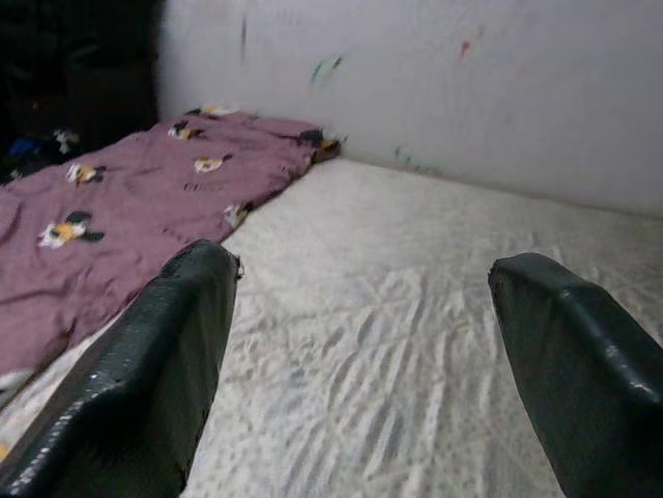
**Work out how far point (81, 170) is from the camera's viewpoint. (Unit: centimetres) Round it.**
Approximately 114 centimetres.

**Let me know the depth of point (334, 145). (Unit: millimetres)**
Approximately 1406 millimetres.

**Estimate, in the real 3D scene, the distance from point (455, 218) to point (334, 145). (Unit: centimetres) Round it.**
Approximately 52 centimetres.

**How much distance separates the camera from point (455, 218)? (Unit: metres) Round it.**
Approximately 1.09 metres.

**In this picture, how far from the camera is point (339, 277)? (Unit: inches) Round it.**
Approximately 32 inches.

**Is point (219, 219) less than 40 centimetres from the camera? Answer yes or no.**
No.

